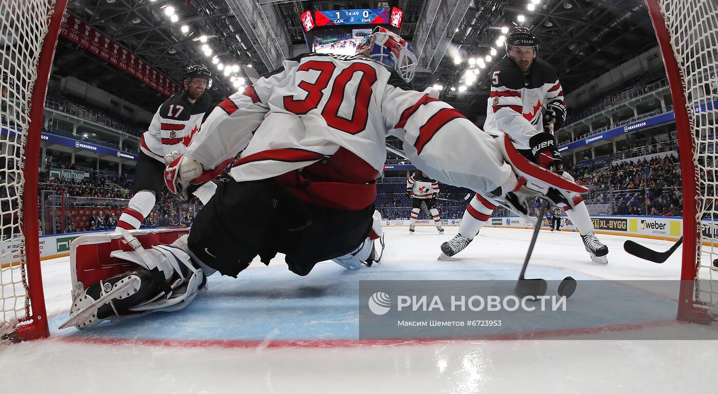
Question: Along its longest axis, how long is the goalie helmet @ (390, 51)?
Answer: 0.9 ft

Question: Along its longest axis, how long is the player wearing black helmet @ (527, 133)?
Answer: 6.2 ft

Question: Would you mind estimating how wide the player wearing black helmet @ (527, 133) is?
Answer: 1.9 ft

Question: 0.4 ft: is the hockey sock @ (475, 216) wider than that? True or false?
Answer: True

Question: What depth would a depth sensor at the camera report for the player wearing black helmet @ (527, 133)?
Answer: 9.5 ft

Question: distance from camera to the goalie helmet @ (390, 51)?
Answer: 6.4 ft

